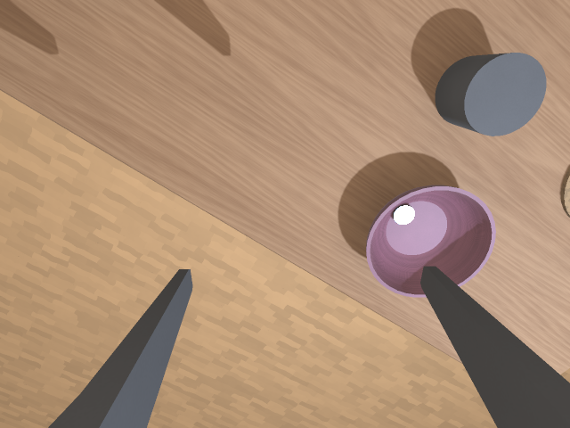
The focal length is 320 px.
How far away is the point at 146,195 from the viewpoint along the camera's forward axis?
1156 millimetres

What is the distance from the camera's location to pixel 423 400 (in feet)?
5.14

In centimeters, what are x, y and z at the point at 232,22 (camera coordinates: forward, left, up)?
(22.7, 3.6, 13.4)

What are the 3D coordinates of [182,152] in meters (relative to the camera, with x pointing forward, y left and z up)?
(0.265, 0.084, 0.051)

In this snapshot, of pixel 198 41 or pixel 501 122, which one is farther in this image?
pixel 198 41

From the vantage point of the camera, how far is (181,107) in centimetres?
25.1

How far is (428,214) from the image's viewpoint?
0.28 m

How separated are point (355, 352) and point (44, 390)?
4.933ft

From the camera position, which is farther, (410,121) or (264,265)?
(264,265)

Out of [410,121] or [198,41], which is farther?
[410,121]

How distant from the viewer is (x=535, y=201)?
0.28 meters

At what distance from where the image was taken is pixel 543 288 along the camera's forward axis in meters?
0.31

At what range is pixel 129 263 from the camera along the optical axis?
127.2cm

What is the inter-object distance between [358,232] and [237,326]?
1.23 m

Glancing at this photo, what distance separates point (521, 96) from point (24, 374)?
208.0 cm

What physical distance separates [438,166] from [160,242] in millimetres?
1146

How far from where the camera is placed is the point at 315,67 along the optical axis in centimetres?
23.8
